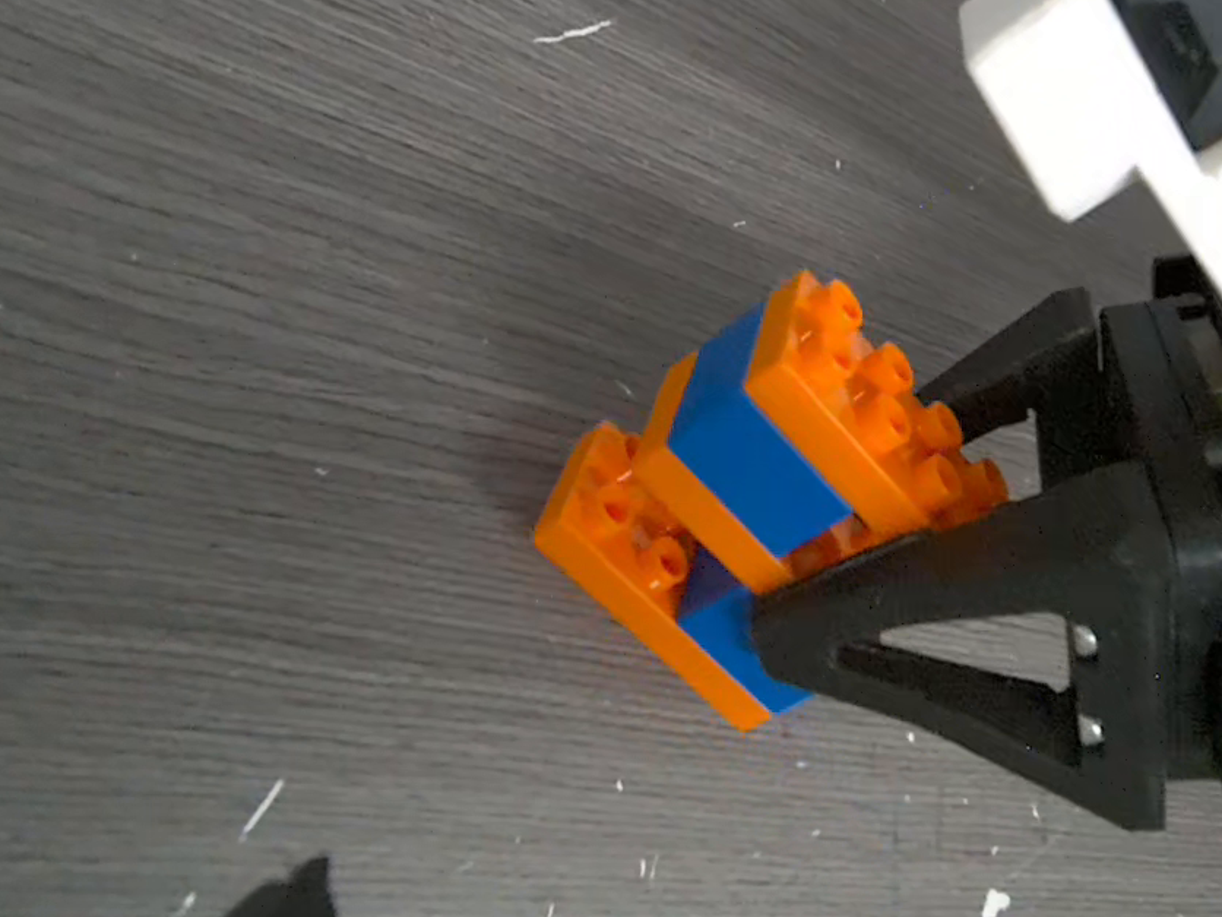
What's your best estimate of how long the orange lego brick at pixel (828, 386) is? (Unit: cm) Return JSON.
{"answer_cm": 4.6}
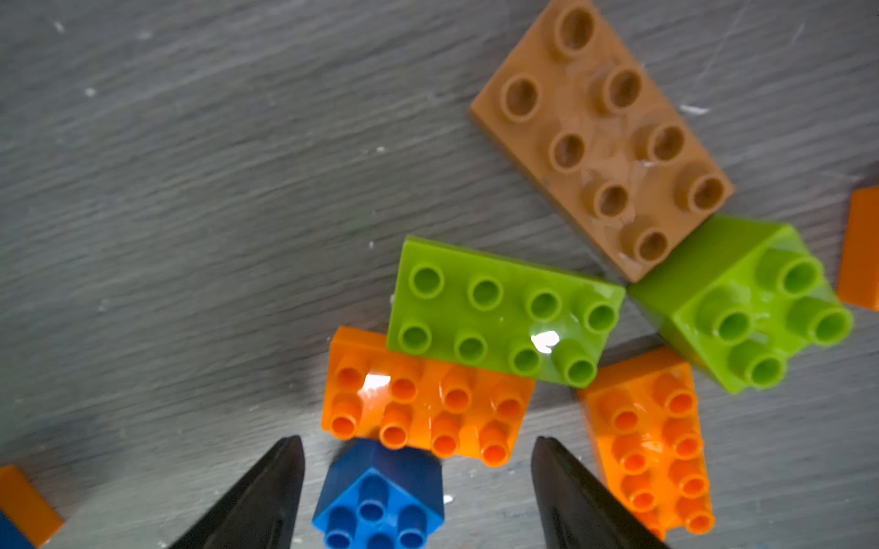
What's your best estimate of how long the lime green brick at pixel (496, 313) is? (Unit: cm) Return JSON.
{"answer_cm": 5.9}
